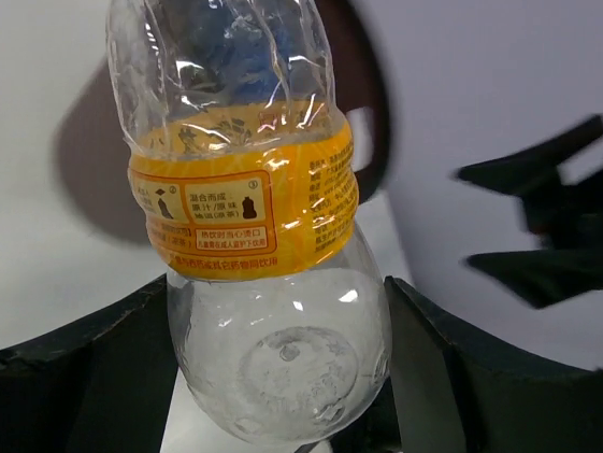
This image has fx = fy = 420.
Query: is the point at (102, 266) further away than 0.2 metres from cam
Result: yes
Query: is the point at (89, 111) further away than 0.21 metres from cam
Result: yes
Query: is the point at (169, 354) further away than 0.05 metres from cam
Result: yes
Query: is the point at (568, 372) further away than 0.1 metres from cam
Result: no
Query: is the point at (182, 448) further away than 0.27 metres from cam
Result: yes
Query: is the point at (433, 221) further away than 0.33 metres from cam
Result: yes
